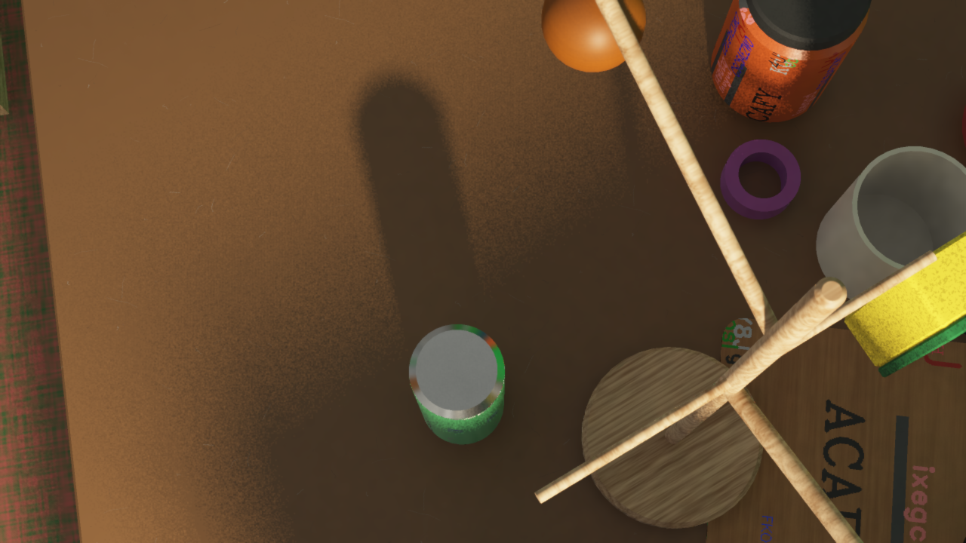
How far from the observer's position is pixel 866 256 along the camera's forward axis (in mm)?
792

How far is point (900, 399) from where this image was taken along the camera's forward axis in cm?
85.0

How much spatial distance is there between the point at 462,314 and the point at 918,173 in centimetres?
30.4

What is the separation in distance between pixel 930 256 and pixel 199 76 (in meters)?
0.525

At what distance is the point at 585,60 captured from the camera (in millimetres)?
511

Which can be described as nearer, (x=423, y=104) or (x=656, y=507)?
(x=656, y=507)

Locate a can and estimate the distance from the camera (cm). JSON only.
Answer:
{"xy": [459, 382], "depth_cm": 72.3}

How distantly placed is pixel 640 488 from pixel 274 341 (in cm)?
25.5

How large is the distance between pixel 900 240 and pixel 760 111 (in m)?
0.126

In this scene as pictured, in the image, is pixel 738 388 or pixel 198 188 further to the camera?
pixel 198 188

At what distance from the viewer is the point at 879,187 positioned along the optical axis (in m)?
0.867

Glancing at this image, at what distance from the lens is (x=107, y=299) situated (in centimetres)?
87.4

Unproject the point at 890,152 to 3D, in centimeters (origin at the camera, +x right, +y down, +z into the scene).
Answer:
(24.5, -7.2, 79.6)

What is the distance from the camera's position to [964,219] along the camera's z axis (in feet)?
2.670

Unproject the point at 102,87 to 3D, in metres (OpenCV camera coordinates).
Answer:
(-0.262, -0.127, 0.910)

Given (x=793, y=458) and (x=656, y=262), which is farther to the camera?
(x=656, y=262)

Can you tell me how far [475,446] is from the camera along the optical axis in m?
0.848

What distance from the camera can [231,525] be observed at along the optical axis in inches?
32.99
